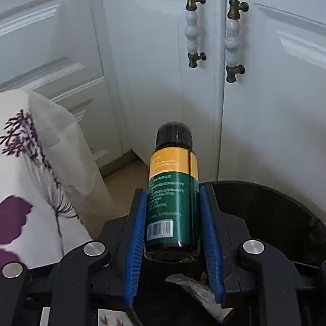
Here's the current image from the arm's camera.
1. I'm curious how wide the small dark bottle at <172, 191> is. Answer in cm.
Roughly 2.2 cm.
2. What's the range from the camera to the small dark bottle at <172, 191> (cm)?
Roughly 11.2 cm.
3. What is the Euclidean distance between the small dark bottle at <172, 191> and the black trash bin at <298, 222> (cm)?
Roughly 31.6 cm.
